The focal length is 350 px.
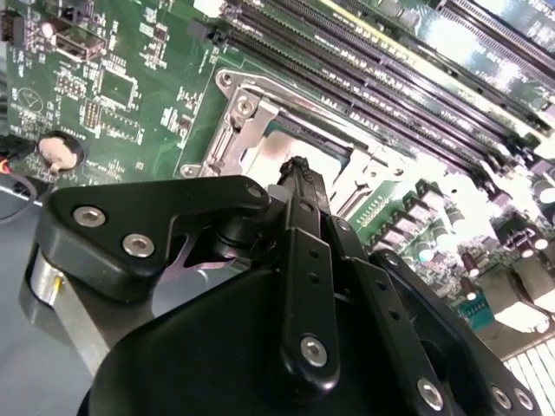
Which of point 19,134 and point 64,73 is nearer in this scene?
point 64,73

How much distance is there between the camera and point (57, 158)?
0.18m

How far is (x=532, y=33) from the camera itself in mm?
129

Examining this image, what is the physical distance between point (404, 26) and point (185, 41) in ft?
0.30

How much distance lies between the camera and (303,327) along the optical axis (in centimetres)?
6.8

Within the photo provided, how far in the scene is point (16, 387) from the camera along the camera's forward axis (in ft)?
0.48

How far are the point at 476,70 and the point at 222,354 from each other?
0.478 ft

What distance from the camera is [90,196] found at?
7.9 centimetres

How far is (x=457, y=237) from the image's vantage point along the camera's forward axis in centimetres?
19.6

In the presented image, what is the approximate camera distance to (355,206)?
0.18 m

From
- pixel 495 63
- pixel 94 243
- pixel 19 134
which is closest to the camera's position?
pixel 94 243

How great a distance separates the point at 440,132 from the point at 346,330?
0.366ft

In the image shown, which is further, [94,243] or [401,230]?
[401,230]

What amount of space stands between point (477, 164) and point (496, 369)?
0.11 meters

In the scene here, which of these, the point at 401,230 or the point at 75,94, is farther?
the point at 401,230

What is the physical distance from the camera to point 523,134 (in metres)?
0.15

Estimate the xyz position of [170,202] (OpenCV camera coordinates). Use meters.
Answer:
(-0.028, -0.001, 0.091)

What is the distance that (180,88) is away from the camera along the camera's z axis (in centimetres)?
16.0

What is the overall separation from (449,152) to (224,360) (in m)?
0.14

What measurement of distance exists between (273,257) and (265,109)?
0.261 feet

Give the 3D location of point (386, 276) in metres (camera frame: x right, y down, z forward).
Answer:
(0.032, 0.021, 0.101)

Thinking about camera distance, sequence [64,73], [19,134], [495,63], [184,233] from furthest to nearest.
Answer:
[19,134]
[64,73]
[495,63]
[184,233]

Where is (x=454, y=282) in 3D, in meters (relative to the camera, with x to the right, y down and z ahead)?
(0.114, 0.049, 0.218)
